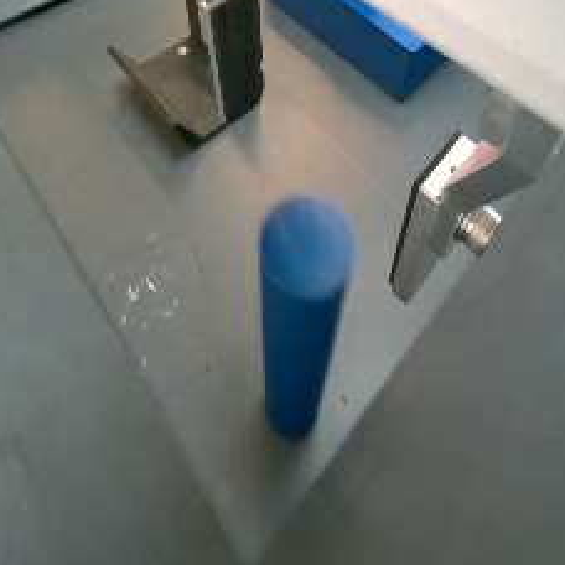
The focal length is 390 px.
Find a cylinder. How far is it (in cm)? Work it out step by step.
Pixel: (308, 246)
Edge pixels: (263, 317), (338, 317)
Size in pixels = 338 - 263 = 75 px
Actual size ~ 3.3 cm
Distance from the camera = focal length * actual size / size in pixels = 390 * 3.3 / 75 = 17.2 cm
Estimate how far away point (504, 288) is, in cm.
28.6
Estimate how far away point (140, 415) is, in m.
0.253
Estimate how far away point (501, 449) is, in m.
0.194
